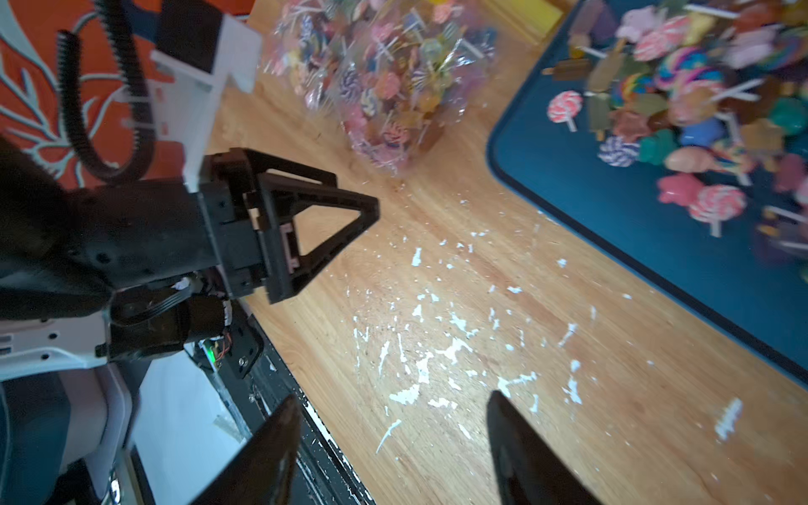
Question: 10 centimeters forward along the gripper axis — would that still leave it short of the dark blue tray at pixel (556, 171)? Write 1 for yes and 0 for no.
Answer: 1

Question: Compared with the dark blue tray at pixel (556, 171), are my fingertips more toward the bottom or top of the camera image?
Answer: bottom

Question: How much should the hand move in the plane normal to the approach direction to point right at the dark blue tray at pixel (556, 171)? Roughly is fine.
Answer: right 14 centimeters; up 3 centimeters

